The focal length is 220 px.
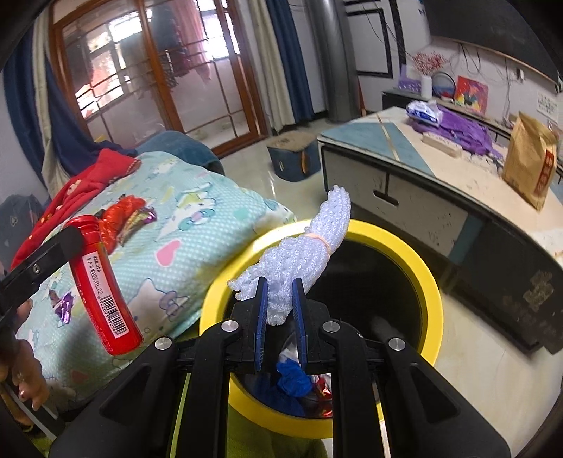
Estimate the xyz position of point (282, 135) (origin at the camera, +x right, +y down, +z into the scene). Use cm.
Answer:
(1.6, -65.7, 139.2)

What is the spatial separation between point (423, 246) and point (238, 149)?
188.5 centimetres

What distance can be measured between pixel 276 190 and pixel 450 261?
1059 mm

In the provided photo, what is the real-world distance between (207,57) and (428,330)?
2.312 m

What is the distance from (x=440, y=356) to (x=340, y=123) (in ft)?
7.224

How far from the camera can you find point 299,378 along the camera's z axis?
309mm

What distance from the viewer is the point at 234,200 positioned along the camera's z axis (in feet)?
0.950

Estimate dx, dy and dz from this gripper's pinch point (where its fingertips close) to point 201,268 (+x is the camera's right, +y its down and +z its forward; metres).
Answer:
(-0.090, 0.007, 0.104)

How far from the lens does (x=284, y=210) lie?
1.069 feet

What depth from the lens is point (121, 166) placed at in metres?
0.522

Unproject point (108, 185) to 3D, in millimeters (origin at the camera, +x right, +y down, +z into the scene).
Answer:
(-575, -152, 545)

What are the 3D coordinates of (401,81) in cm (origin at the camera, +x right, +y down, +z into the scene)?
(114.1, -140.3, 142.3)

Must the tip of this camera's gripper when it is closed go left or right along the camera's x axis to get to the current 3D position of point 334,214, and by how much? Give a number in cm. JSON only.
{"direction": "right", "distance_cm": 4.6}

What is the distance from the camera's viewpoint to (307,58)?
5.669 ft

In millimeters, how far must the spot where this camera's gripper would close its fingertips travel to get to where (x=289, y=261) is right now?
21

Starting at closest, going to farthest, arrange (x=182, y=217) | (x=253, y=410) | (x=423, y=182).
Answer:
(x=253, y=410)
(x=182, y=217)
(x=423, y=182)

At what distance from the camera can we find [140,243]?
259mm

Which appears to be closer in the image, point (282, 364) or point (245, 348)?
point (245, 348)

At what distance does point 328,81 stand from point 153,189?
2181 mm

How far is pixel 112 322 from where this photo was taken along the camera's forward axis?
0.095 m

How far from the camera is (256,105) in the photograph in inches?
76.57

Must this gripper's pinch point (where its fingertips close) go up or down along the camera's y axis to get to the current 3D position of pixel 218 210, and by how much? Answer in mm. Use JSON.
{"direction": "up", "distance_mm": 63}

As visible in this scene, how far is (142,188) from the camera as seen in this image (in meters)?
0.420

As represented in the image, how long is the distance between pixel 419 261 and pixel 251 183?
1.373 metres

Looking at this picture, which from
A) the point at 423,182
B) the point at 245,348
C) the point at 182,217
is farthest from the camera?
the point at 423,182

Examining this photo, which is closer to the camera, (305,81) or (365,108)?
(305,81)

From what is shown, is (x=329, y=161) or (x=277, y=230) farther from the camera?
(x=329, y=161)
